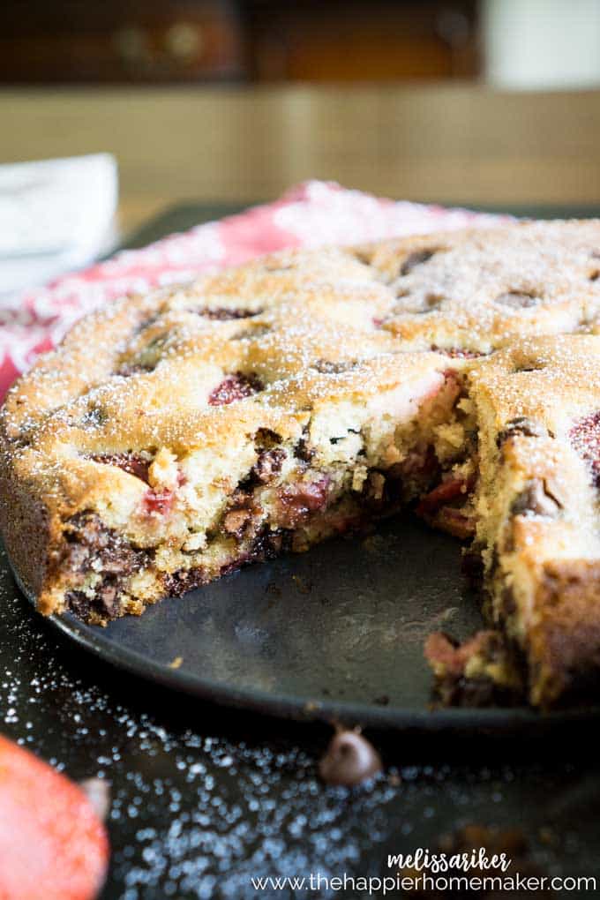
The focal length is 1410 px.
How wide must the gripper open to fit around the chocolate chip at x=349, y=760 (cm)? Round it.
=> 1 cm
